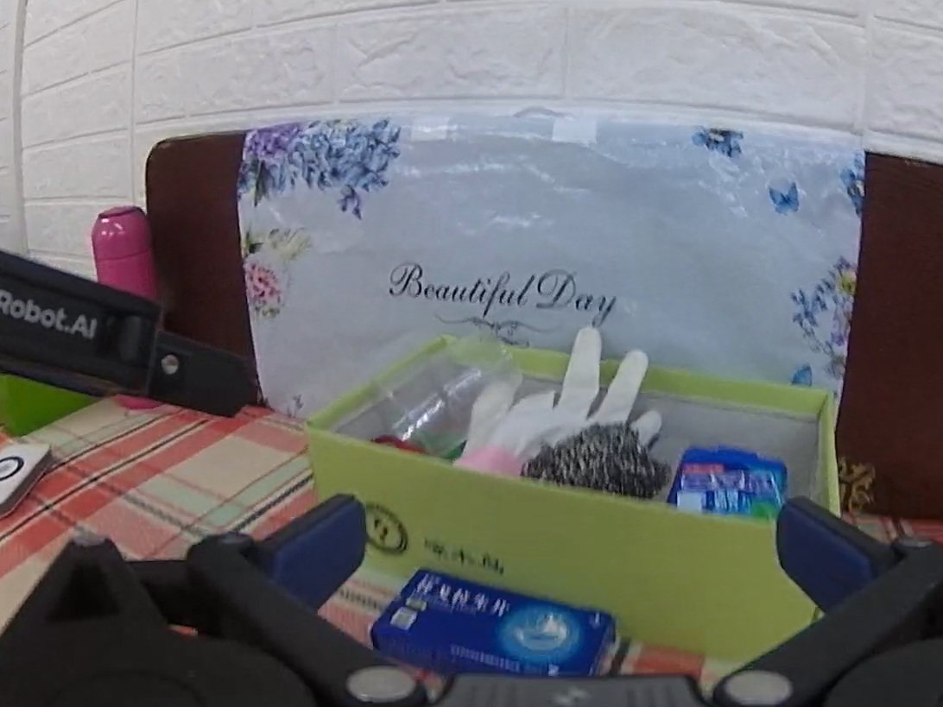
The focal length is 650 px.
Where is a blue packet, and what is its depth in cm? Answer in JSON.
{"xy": [718, 480], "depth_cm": 29.3}
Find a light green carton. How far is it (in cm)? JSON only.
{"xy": [688, 582], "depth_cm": 27.6}
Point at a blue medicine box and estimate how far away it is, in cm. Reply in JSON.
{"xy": [444, 624], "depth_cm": 28.6}
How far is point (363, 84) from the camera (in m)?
0.458
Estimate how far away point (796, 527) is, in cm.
11.8
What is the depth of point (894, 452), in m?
0.394
